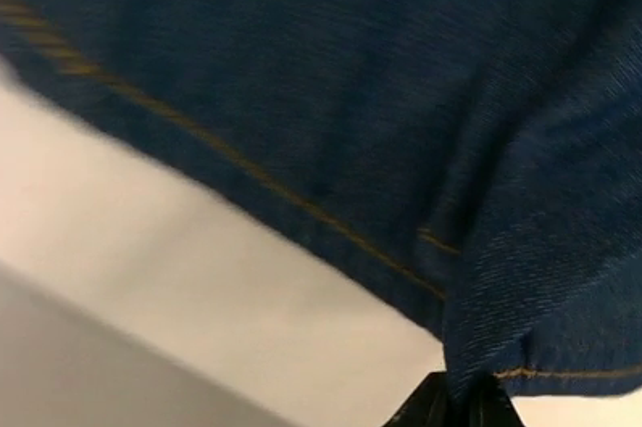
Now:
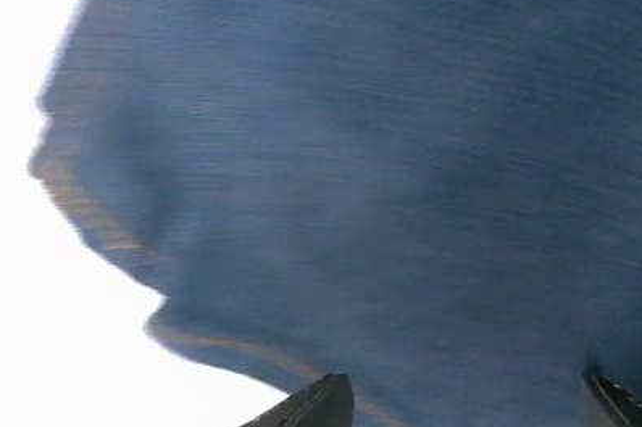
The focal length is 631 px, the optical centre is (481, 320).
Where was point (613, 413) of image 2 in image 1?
on the gripper
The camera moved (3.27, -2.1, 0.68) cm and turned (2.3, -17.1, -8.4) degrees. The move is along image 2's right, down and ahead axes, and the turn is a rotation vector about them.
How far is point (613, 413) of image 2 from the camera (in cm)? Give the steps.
Match in image 1: it moves with the camera, so can't triangulate
Depth by eye ~ 11.5 cm
